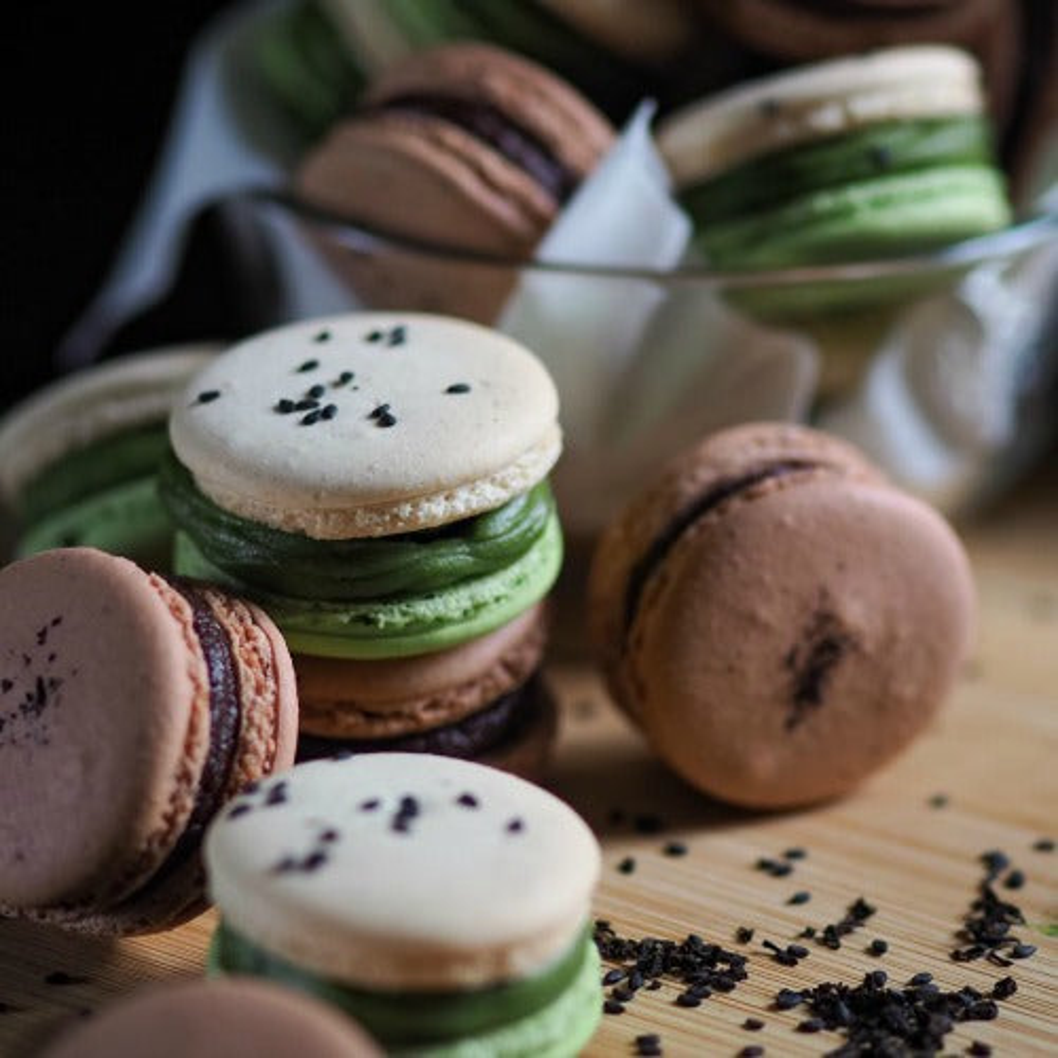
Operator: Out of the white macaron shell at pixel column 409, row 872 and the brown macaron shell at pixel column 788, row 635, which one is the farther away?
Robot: brown macaron shell
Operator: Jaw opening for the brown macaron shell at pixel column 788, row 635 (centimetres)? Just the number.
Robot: 4.7
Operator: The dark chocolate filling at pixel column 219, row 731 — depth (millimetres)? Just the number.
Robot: 291
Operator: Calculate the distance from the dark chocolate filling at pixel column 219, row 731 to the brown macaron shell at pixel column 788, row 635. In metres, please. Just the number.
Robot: 0.081
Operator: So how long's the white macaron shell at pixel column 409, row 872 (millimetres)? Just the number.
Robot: 40
